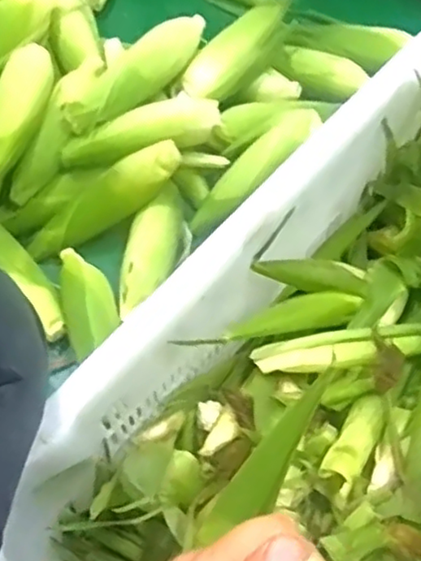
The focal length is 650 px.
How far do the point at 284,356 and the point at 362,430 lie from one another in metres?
0.10

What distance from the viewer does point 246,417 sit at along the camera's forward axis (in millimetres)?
584

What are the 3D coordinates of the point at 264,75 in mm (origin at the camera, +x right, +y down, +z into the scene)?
(81, -305, 1005)

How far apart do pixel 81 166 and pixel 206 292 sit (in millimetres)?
442

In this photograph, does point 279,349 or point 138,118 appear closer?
point 279,349

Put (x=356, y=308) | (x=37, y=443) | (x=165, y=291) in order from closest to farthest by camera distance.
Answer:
(x=37, y=443), (x=165, y=291), (x=356, y=308)

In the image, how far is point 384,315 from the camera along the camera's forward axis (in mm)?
662

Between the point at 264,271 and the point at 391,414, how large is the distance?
6.68 inches

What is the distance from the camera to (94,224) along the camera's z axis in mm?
910

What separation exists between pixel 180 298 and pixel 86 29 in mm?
656

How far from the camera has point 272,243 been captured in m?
0.59

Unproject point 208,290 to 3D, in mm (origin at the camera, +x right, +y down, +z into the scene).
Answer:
(-2, 9, 539)

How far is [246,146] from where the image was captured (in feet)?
3.12

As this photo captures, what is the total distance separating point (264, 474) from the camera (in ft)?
1.61

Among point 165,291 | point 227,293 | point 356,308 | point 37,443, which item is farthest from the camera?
point 356,308

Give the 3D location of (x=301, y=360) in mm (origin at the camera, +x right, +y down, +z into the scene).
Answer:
(83, 75, 597)

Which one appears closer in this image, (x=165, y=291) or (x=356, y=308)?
(x=165, y=291)

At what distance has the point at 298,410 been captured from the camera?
19.08 inches

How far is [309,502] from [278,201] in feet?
0.87

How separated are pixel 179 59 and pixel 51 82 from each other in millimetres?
182

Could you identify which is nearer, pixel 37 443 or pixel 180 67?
pixel 37 443

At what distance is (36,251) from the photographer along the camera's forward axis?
918mm

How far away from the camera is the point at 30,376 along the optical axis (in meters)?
0.41
